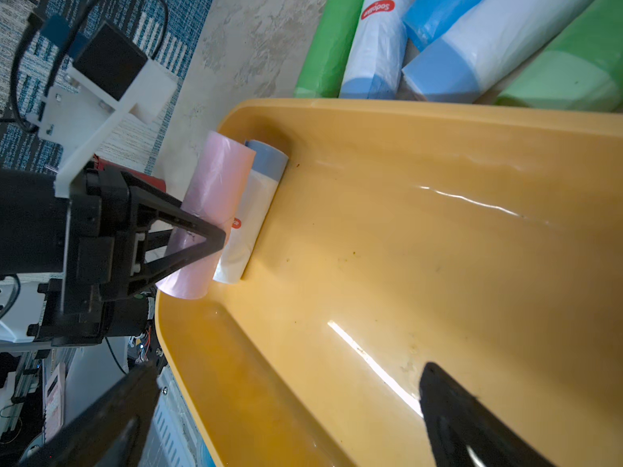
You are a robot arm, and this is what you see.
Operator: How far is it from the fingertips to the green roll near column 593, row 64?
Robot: 192 millimeters
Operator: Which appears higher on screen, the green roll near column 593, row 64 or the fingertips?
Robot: the green roll near column 593, row 64
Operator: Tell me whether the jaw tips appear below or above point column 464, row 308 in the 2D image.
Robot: below
